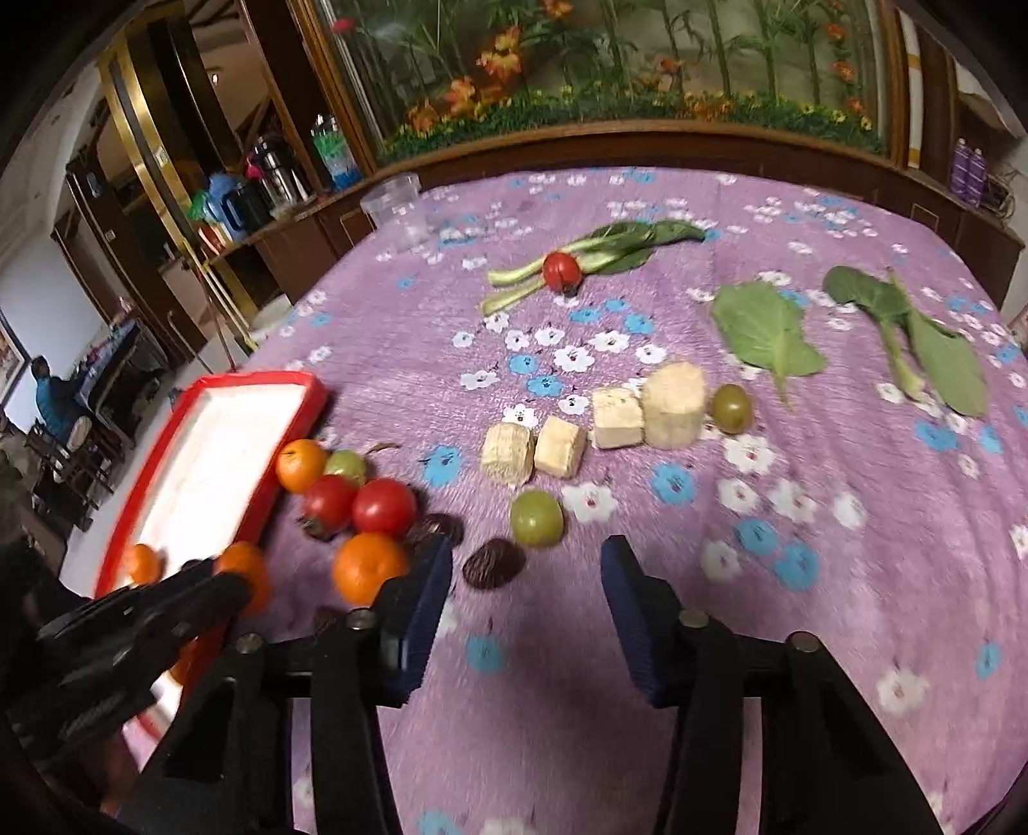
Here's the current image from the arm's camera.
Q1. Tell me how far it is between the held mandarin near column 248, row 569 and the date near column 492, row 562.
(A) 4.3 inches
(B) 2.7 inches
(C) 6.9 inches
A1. A

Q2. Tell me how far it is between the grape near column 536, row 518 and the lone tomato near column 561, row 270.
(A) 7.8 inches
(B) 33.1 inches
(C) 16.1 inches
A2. A

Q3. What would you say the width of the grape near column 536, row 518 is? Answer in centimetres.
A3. 2.5 centimetres

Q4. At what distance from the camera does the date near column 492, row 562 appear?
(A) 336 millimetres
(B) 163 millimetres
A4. B

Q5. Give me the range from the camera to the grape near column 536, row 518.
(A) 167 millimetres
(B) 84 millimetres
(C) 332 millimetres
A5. A

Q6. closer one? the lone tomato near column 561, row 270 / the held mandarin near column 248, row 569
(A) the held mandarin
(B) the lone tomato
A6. A

